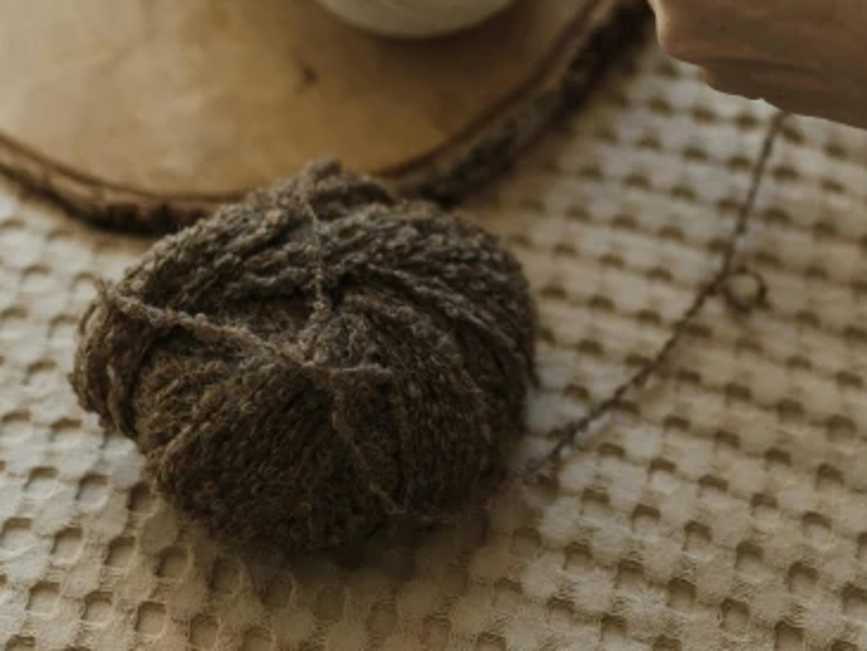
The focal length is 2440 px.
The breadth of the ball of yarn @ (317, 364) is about 129 mm.
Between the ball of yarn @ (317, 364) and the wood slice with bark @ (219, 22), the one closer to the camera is the ball of yarn.
